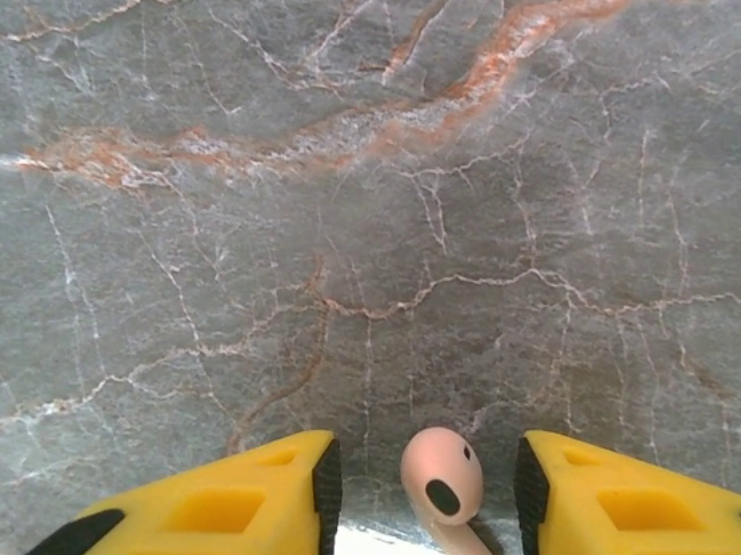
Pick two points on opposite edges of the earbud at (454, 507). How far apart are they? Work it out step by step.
True size ≈ 1.0 cm
Opposite edges: (418, 516), (480, 502)
Apparent size = √((480 − 418)² + (516 − 502)²) = 64 px
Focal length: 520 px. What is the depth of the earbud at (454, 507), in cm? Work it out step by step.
Depth = focal length × true size / apparent size = 520 × 1.0 / 64 = 8.1 cm
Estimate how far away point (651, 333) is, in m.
0.090
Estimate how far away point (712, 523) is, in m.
0.061
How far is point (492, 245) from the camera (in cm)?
9.1
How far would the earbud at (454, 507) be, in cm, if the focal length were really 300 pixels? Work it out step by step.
Depth = focal length × true size / apparent size = 300 × 1.0 / 64 = 4.7 cm
